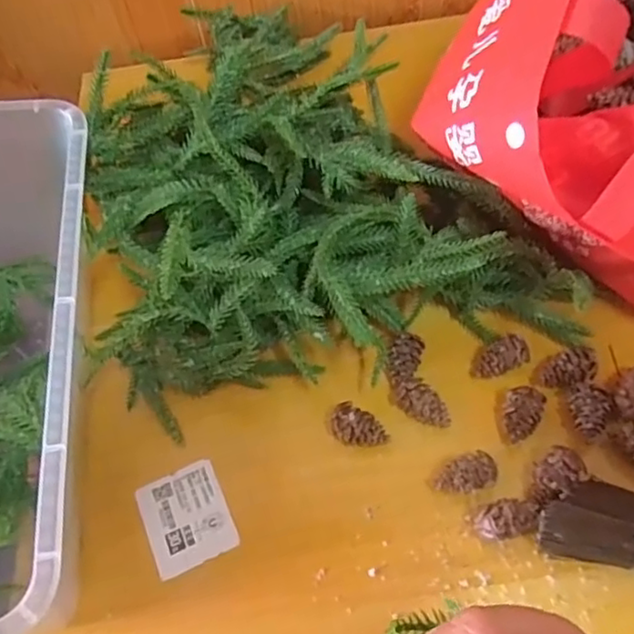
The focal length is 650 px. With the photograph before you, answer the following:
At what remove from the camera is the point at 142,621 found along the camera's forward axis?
1.164 feet

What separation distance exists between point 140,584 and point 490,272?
277mm

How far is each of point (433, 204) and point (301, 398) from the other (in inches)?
6.50

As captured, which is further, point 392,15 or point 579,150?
point 392,15

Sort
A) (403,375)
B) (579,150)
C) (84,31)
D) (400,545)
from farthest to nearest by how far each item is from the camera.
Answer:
(84,31)
(403,375)
(400,545)
(579,150)

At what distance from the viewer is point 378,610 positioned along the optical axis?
13.65 inches

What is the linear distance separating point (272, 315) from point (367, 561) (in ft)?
0.51

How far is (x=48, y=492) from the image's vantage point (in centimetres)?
26.0

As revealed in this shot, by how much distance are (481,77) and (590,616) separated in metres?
0.28

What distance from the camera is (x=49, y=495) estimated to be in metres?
0.26

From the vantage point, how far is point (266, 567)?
36.9cm

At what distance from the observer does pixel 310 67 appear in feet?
1.92

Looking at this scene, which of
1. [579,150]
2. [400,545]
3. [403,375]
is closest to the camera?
[579,150]

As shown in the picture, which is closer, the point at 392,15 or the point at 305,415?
the point at 305,415

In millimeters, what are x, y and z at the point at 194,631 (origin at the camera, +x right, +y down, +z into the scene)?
(-66, 170, 352)

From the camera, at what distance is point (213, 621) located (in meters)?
0.35

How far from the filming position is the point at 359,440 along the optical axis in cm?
38.8

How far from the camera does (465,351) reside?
16.82 inches

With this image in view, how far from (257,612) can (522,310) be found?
0.799 ft

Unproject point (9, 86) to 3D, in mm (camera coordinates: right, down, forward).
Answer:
(-312, -234, 662)

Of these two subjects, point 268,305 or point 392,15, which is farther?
point 392,15

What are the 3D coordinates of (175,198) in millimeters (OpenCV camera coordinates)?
(-88, -74, 406)

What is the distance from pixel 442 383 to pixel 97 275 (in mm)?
256
